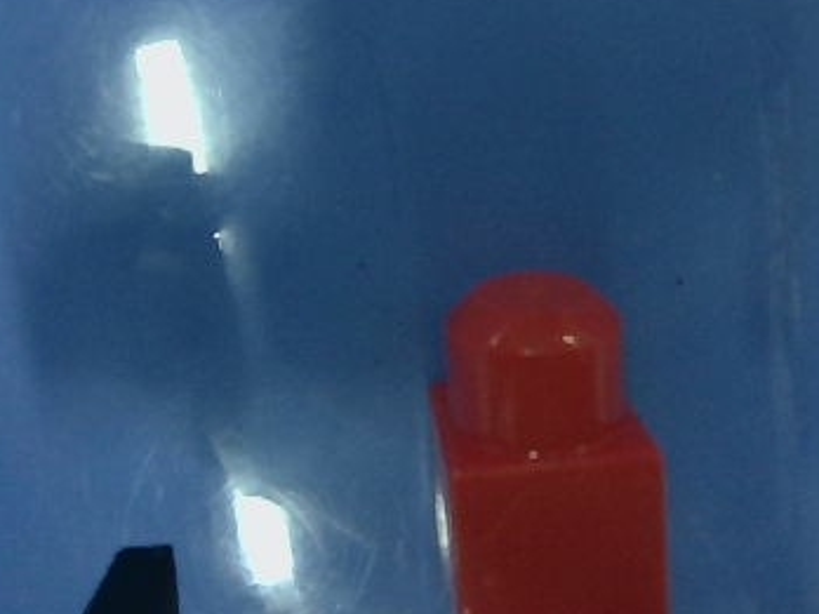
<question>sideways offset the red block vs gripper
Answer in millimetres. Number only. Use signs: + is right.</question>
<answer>7</answer>
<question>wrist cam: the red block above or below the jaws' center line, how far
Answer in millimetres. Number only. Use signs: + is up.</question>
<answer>16</answer>
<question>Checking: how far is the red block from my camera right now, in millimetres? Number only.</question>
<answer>159</answer>
